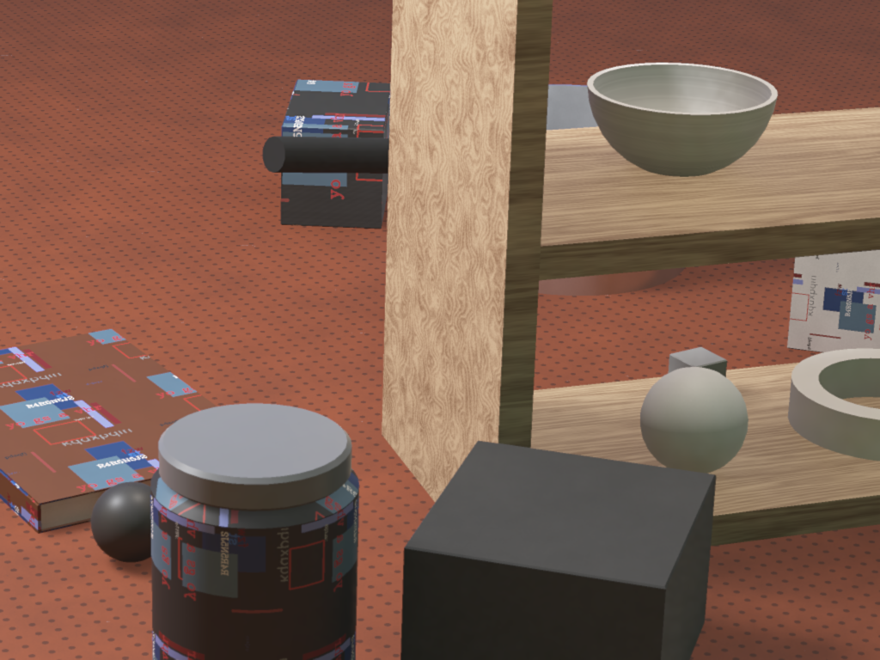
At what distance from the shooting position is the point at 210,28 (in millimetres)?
2214

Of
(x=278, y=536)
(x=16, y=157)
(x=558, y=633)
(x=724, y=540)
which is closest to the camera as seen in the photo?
(x=278, y=536)

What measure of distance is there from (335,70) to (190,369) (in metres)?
0.683

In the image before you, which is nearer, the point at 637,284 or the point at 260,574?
the point at 260,574

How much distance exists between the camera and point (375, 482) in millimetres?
1323

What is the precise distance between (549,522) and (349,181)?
2.089 feet

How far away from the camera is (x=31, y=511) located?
49.42 inches

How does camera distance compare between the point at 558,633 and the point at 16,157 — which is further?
the point at 16,157

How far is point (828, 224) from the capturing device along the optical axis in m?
1.218

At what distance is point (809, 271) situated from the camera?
4.936ft

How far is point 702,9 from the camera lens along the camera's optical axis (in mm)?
2342

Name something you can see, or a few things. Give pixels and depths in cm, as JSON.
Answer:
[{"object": "ball", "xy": [124, 522], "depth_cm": 120.3}, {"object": "bowl", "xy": [675, 131], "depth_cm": 124.3}]

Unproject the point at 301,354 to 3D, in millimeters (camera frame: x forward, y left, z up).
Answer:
(1491, 84, -15)

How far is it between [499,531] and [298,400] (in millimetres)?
353

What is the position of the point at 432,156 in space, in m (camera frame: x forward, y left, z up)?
(1.255, 0.004, 0.088)

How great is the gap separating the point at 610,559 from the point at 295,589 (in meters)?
0.146

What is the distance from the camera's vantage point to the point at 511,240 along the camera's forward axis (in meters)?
1.163

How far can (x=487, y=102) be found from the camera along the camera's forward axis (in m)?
1.170
